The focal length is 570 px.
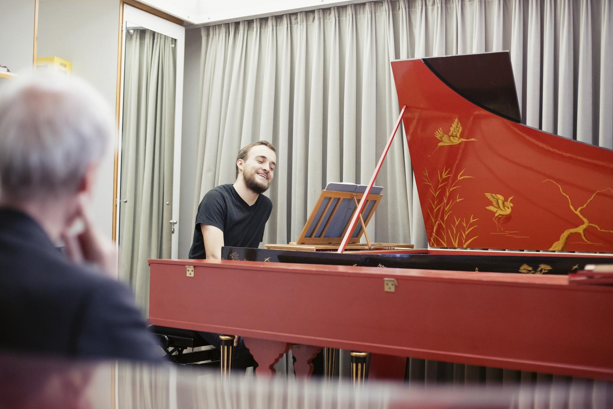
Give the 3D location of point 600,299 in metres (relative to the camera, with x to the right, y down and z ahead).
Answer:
(0.70, 0.22, 1.35)

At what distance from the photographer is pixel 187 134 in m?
4.27

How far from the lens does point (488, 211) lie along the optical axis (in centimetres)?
218

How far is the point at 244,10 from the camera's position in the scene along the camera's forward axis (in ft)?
12.6

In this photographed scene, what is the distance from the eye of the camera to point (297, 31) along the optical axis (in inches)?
149

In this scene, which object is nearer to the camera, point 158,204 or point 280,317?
point 280,317

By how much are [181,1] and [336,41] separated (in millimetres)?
1149

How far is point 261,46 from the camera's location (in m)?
3.91

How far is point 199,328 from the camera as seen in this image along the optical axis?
6.26 feet

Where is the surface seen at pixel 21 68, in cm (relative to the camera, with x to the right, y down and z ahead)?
(-147, -70, 294)

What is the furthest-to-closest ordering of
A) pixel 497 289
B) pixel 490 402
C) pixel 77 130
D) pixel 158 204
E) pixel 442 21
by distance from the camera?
1. pixel 158 204
2. pixel 442 21
3. pixel 497 289
4. pixel 77 130
5. pixel 490 402

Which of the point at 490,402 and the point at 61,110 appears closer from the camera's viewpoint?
the point at 490,402

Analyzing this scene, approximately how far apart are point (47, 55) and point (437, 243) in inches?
111

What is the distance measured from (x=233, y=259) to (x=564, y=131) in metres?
1.90

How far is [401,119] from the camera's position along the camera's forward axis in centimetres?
234

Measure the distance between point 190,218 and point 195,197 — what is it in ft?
0.80

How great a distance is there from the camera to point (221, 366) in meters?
2.00

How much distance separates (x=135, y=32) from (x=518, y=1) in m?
2.31

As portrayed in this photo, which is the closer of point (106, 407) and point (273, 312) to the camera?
point (106, 407)

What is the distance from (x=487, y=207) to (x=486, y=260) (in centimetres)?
42

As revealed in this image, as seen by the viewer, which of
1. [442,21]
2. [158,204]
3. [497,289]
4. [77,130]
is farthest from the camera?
[158,204]

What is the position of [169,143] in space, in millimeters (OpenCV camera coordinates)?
(-957, -425, 3970)

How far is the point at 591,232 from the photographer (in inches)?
77.7
